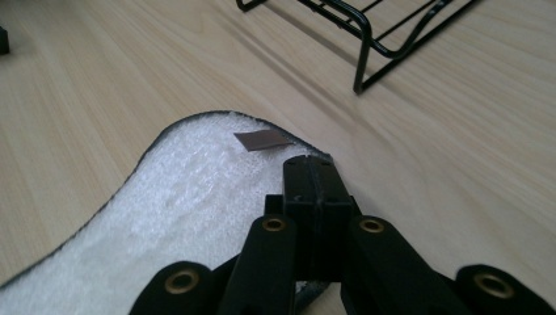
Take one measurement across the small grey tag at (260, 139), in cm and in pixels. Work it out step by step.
Real span ~ 2.3 cm
Edge pixels: (240, 142), (287, 137)
Span in pixels = sqrt((287 - 240)**2 + (142 - 137)**2) = 47 px
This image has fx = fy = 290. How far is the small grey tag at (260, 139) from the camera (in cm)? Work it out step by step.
Depth = focal length * real span / span in pixels = 290 * 2.3 / 47 = 14.2 cm
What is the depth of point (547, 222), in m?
0.114
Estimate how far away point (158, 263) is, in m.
0.097
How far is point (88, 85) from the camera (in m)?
0.177
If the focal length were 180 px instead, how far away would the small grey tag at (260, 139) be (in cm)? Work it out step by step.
Depth = focal length * real span / span in pixels = 180 * 2.3 / 47 = 8.8 cm
